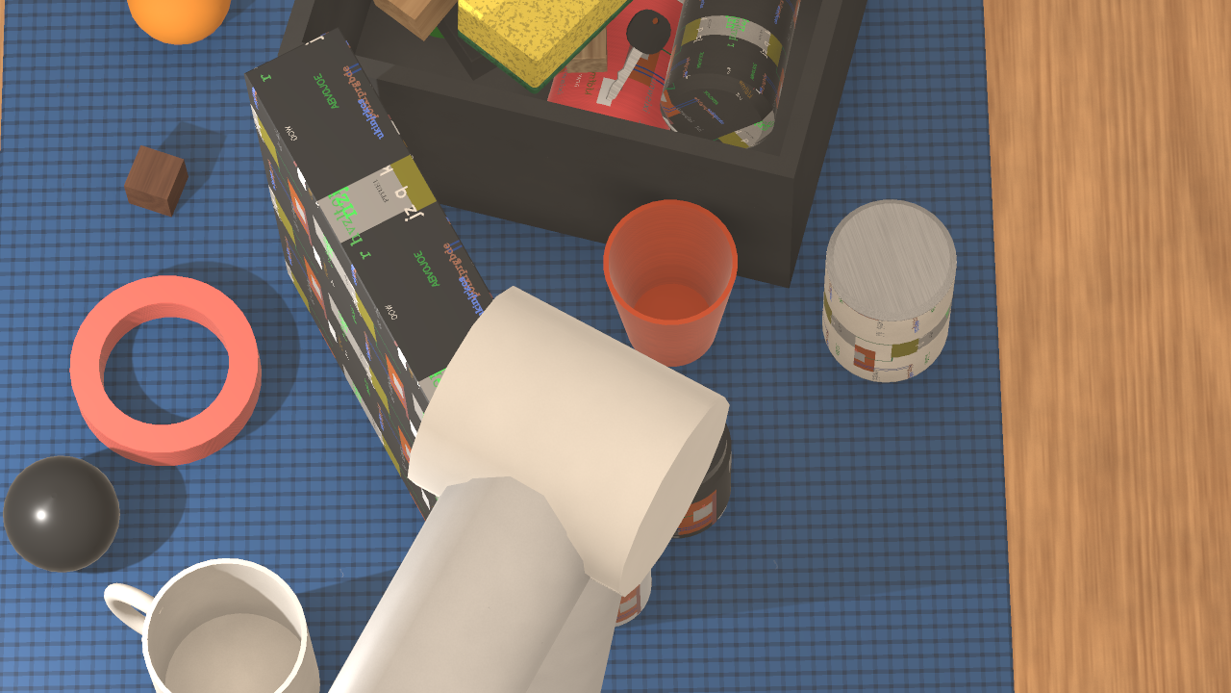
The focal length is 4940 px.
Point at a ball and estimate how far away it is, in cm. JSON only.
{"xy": [61, 514], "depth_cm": 280.1}
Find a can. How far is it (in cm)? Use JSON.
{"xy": [888, 290], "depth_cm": 279.1}
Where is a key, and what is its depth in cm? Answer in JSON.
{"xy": [641, 42], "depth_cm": 286.6}
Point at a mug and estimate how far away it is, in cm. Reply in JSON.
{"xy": [221, 630], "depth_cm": 283.9}
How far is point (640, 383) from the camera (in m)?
2.223
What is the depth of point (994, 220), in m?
3.778
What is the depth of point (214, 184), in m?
2.940
